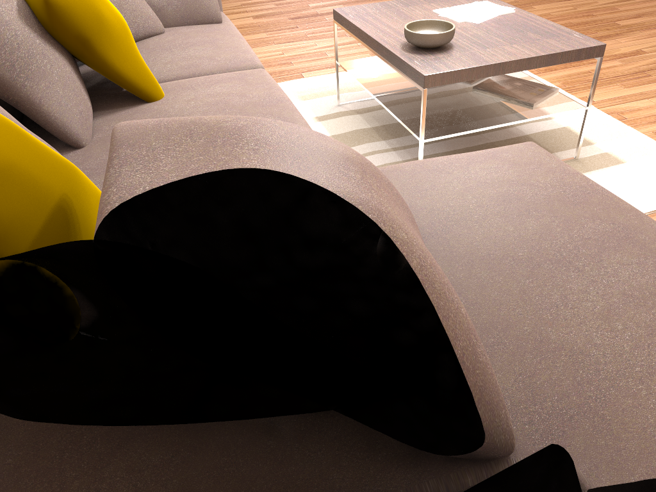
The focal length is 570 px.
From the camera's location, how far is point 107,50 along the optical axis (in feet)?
6.47

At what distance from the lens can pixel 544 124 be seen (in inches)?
121

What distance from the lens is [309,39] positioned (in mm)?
4483

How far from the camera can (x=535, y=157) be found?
5.58ft

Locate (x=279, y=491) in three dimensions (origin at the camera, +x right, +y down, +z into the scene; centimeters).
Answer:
(-7, 38, 87)

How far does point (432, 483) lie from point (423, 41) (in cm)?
198

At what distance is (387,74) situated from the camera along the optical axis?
305 centimetres

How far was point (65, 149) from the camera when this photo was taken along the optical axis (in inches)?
73.5

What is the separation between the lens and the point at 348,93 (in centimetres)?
354

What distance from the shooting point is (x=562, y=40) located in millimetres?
2490

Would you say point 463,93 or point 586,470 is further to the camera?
point 463,93

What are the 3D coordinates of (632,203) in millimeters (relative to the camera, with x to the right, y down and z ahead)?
(1302, -182, 2429)

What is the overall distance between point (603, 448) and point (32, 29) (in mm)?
1928

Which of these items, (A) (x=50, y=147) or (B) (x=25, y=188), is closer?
(B) (x=25, y=188)

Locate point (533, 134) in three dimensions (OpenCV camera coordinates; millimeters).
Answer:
(1080, -588, 2987)

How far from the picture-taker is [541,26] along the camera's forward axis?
2.66 m

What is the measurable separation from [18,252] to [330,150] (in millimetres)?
607

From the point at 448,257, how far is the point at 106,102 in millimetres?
1558

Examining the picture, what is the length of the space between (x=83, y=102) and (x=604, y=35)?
12.6 feet

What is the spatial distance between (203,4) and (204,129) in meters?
2.13

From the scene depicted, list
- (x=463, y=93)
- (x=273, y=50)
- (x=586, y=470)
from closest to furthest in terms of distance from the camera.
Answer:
(x=586, y=470)
(x=463, y=93)
(x=273, y=50)

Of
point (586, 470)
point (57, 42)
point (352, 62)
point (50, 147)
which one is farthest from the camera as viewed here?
point (352, 62)

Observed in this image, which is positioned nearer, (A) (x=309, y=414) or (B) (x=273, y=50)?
(A) (x=309, y=414)
